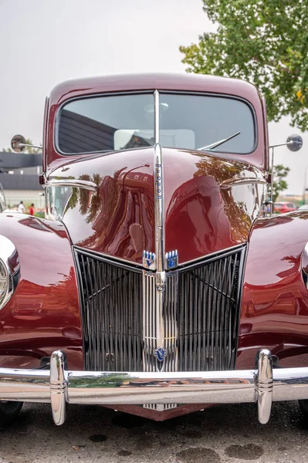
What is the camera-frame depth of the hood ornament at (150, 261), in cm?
223.0
